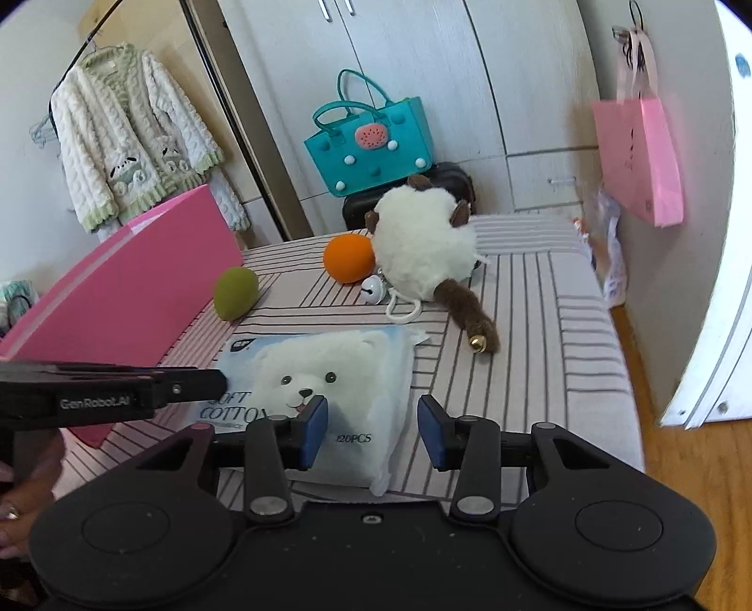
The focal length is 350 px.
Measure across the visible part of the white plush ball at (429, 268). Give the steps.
Physical size ≈ 6.0 cm
Edge pixels: (386, 279), (477, 258)
Size in the image = sqrt((477 - 386)^2 + (279 - 258)^2) = 93 px
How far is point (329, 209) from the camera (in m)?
1.109
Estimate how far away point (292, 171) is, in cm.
103.4
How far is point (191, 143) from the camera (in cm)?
95.0
